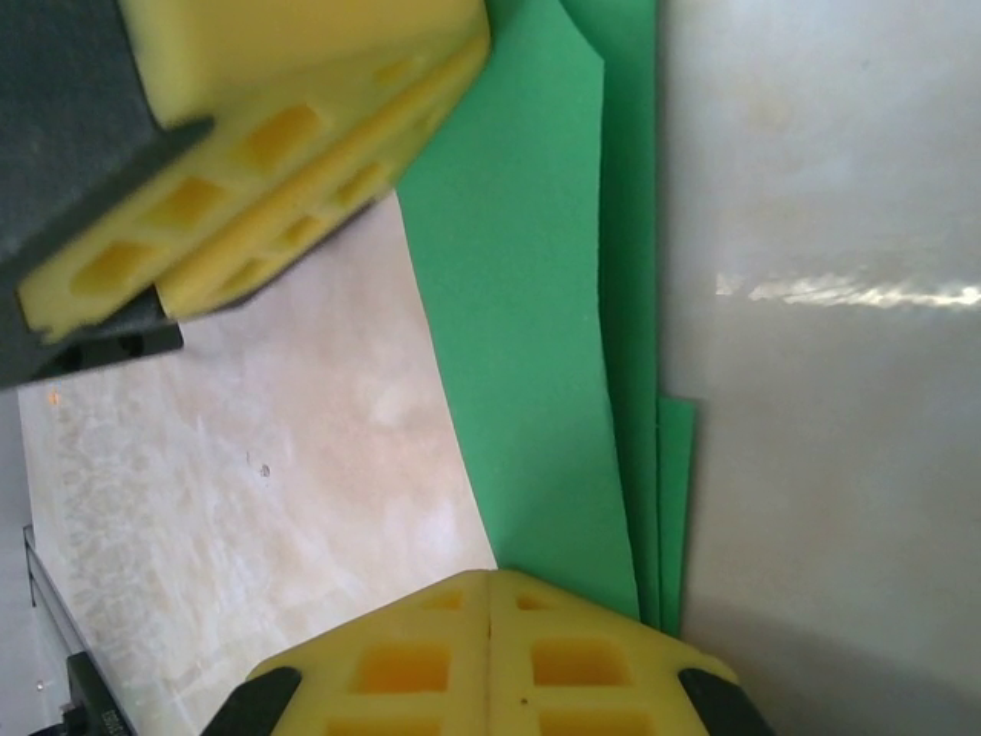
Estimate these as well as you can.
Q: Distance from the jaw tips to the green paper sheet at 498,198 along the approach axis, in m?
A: 0.014 metres
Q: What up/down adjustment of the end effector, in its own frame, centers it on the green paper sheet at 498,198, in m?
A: up by 0.059 metres
